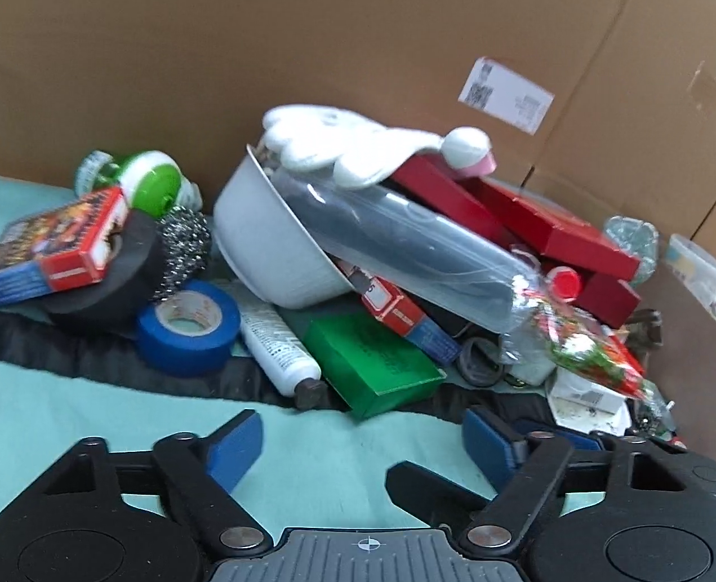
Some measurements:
Is it the spot at pixel [566, 165] or the spot at pixel [389, 551] that's farther from the camera?
Answer: spot at pixel [566, 165]
So how far away from us is the spot at pixel [156, 210] in this picture in cm? Digits only.
Answer: 24.1
What's the depth to the spot at pixel [140, 248] in cm? Digits only.
Answer: 18.7
The spot at pixel [499, 169] closer than the spot at pixel [361, 63]? Write 1 for yes and 0 for no.
Answer: 0
